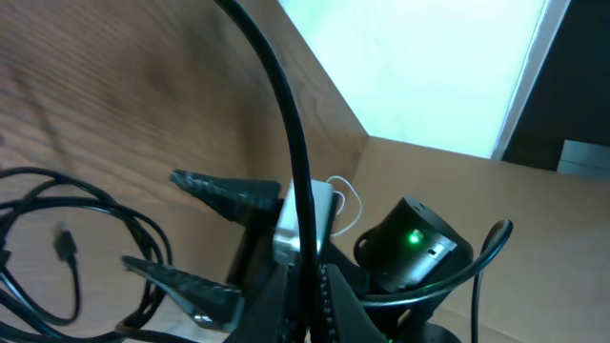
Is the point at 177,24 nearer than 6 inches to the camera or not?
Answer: No.
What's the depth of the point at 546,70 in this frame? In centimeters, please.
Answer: Estimated at 52 centimeters.
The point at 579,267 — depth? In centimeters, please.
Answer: Around 69 centimeters.
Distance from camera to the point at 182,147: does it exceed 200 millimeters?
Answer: Yes.
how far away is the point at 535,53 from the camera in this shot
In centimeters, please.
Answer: Looks like 43 centimeters.
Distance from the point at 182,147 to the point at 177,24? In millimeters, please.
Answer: About 149 millimeters, straight-line.
